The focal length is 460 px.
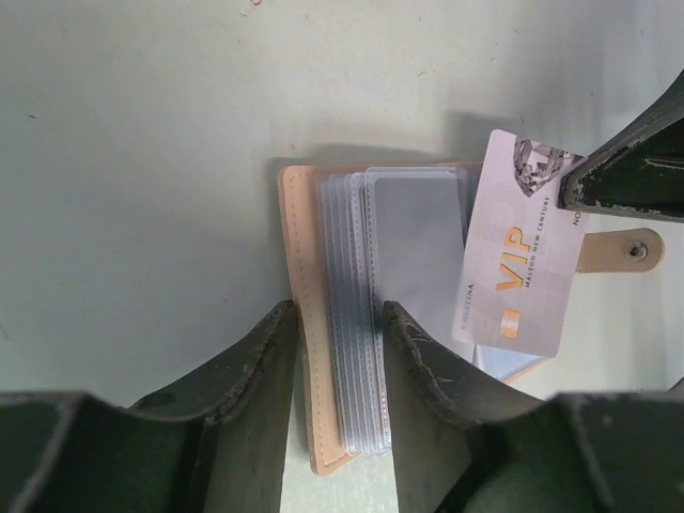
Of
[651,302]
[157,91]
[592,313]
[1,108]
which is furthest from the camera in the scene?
[651,302]

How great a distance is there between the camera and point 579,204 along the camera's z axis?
0.611 feet

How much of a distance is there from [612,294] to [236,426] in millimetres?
295

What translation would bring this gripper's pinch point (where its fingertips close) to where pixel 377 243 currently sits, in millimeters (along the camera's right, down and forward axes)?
(13, -23, 1)

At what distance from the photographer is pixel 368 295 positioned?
0.494 ft

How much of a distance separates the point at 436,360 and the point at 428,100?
12.9 cm

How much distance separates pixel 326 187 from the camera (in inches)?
5.85

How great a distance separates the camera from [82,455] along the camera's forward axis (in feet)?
0.110

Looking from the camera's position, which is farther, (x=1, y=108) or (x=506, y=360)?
(x=506, y=360)

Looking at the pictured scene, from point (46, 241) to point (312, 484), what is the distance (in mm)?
116

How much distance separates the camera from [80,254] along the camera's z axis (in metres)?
0.118

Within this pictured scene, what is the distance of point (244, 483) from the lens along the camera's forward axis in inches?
2.75

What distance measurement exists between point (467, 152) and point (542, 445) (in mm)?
183

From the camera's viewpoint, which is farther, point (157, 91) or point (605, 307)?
point (605, 307)

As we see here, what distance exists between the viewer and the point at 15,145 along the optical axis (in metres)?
0.109

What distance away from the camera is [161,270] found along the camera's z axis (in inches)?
5.10

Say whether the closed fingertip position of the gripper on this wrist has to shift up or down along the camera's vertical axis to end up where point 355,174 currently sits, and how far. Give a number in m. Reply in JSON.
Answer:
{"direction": "up", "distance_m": 0.045}

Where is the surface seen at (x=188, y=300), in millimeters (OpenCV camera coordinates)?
(-45, 13, 134)

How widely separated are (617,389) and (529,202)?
18.9cm

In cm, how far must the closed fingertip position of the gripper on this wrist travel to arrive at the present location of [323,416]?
3.6

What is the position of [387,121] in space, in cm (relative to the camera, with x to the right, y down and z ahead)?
(1.7, -5.2, 17.7)

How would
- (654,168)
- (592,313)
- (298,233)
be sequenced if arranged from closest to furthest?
(298,233)
(654,168)
(592,313)

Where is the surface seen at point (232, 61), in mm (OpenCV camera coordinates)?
(-34, -60, 140)

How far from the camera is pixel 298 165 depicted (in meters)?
0.150

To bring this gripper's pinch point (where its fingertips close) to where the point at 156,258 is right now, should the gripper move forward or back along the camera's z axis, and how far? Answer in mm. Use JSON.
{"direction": "back", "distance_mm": 21}

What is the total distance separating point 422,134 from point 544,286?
0.082 metres

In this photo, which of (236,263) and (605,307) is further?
(605,307)
